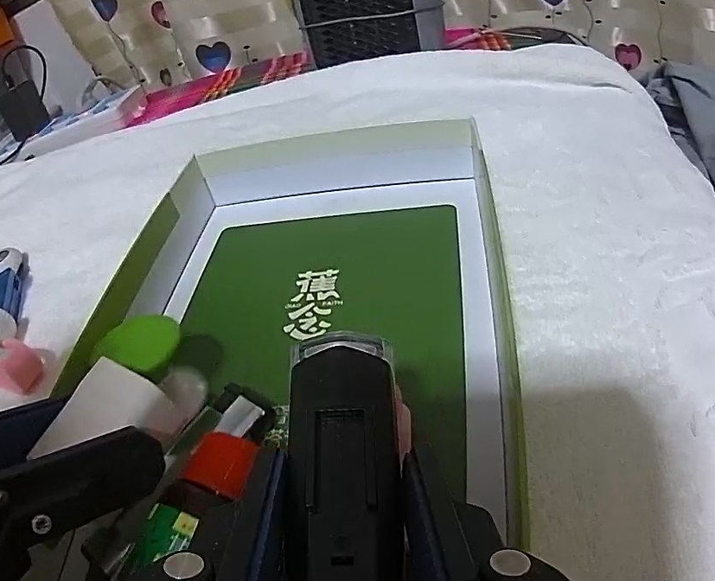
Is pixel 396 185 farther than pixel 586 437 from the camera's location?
Yes

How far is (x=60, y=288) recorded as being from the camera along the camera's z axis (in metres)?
0.28

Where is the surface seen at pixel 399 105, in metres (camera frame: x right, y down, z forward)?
(0.029, -0.125, 0.342)

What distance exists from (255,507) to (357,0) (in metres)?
0.38

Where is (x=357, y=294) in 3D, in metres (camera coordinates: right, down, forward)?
(0.000, 0.002, 0.214)

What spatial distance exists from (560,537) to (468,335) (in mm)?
80

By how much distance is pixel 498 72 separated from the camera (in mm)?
339

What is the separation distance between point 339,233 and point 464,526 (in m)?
0.18

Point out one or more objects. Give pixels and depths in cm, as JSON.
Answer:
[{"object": "shallow green-rimmed box", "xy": [494, 234], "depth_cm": 17.7}]

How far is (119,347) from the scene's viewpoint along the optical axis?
0.544 ft

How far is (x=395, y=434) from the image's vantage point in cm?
11.7

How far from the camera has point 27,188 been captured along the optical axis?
0.41 metres

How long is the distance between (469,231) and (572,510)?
13.3cm

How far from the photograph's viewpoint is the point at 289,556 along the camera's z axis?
9.7 cm

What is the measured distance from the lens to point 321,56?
409mm

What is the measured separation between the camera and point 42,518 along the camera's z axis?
0.306ft

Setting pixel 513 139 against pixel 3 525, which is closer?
pixel 3 525

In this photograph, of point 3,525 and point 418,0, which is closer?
point 3,525
